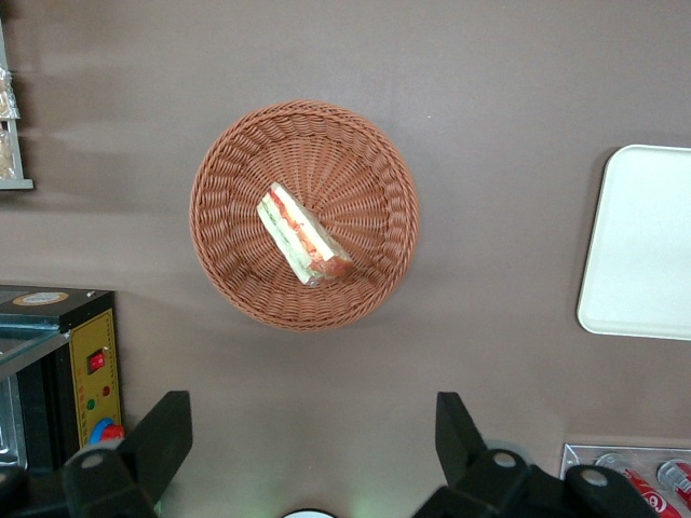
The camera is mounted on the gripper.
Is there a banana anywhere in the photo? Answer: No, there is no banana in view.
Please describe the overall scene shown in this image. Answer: A round woven basket holding a wrapped sandwich rests on a plain grey-brown surface, with a white rectangular tray to the right. A black and yellow appliance stands at the lower left, and red cans lie in a clear container at the lower right. Parts of a black gripper are visible along the bottom edge.
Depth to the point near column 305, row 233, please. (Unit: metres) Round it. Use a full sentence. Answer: Seen from the camera, the point near column 305, row 233 lies at a depth of 0.49 m.
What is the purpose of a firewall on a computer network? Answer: A firewall monitors network traffic and blocks connections that its security rules do not permit.
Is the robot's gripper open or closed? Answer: The gripper is open, with its two black fingers spread well apart.
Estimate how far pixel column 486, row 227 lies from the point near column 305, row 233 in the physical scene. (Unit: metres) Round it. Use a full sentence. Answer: The Euclidean distance from the point near column 305, row 233 to pixel column 486, row 227 measures 0.26 m.
